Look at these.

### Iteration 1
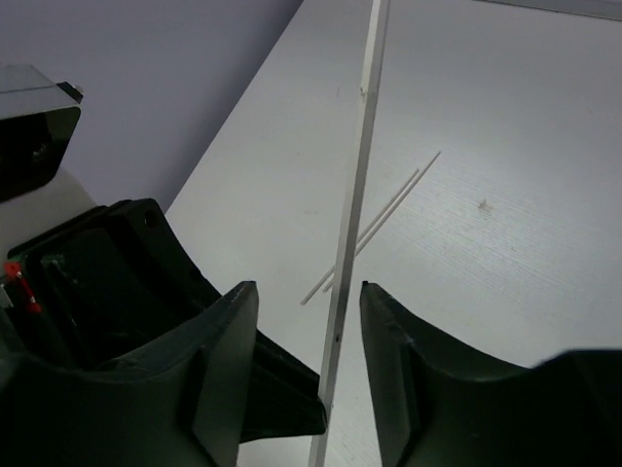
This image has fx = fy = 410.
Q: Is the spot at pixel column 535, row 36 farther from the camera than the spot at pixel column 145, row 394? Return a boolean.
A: true
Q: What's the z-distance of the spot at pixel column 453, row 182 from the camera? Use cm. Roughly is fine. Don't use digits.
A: forty-nine centimetres
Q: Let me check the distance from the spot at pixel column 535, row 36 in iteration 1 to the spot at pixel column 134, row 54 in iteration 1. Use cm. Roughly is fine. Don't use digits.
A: fifty-six centimetres

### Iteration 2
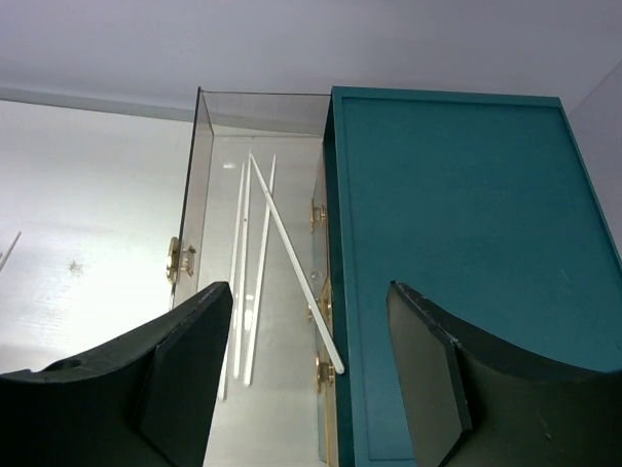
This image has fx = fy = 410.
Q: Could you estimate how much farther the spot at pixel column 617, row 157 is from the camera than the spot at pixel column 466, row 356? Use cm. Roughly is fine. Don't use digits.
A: forty-two centimetres
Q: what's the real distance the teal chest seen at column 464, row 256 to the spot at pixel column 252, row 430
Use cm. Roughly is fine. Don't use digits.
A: thirty-one centimetres
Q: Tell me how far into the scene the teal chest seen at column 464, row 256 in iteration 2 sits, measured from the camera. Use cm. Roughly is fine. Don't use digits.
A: thirty-two centimetres
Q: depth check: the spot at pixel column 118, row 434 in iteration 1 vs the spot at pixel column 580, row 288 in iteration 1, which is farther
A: the spot at pixel column 580, row 288 in iteration 1
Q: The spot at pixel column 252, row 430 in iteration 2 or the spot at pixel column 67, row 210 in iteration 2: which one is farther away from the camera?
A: the spot at pixel column 67, row 210 in iteration 2
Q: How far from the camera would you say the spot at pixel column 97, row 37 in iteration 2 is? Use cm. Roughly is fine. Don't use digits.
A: fifty-four centimetres
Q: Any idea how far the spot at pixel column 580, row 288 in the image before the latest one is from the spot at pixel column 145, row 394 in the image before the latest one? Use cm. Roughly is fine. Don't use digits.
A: forty-five centimetres
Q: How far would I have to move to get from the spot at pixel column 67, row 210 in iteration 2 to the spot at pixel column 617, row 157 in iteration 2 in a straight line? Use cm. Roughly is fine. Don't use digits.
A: seventy-two centimetres
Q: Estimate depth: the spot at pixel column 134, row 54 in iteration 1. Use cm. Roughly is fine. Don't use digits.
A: sixty-two centimetres
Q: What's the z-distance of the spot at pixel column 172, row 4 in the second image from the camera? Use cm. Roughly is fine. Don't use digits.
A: forty-nine centimetres
